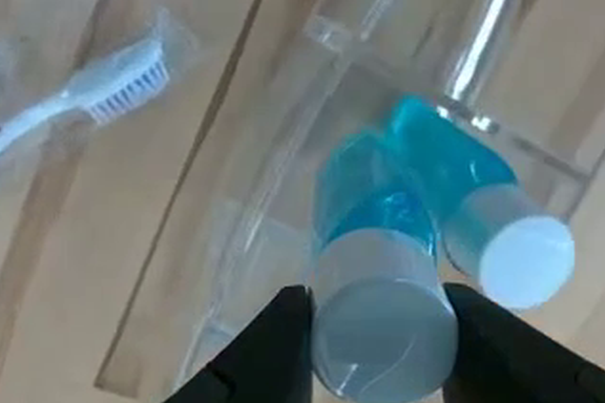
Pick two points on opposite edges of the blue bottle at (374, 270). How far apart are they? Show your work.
Real size ~ 1.9 cm
Endpoints: (315, 270), (436, 270)
Apparent size = 436 - 315 = 121 px
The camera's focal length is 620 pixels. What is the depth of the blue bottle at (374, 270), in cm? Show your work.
Depth = focal length * real size / apparent size = 620 * 1.9 / 121 = 9.7 cm
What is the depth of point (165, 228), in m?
0.220
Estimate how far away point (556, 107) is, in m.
0.226
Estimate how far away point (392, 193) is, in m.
0.127
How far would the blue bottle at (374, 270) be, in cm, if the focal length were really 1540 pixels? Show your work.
Depth = focal length * real size / apparent size = 1540 * 1.9 / 121 = 24.2 cm
